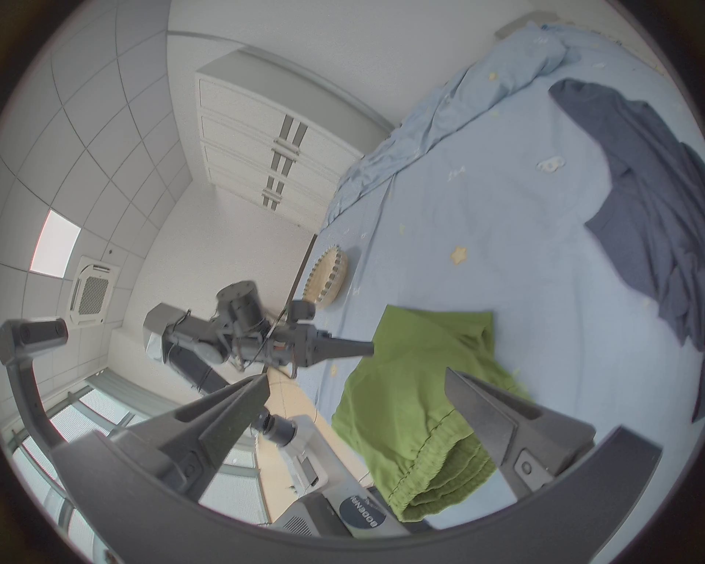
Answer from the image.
Distance of pixel x=335, y=292 from the lens?
=> 24.8 inches
I'd like to know how much farther pixel x=335, y=394 is than pixel x=390, y=328 from where the camera is.
=> 4.0 inches
does the camera sit more than 50 inches from pixel x=339, y=312
(yes/no)
=> No
Tell me which of pixel x=405, y=279 and pixel x=195, y=216 sits nearer to the lens.
=> Pixel x=405, y=279
Kindly provide the distance between pixel x=339, y=312 and pixel x=335, y=394.
=> 10.1 inches
How far is pixel x=227, y=251 from where the picture was taken?
=> 124.7 inches
Based on this photo, what's the distance between pixel x=195, y=216 and pixel x=227, y=251?
=> 39.4 inches
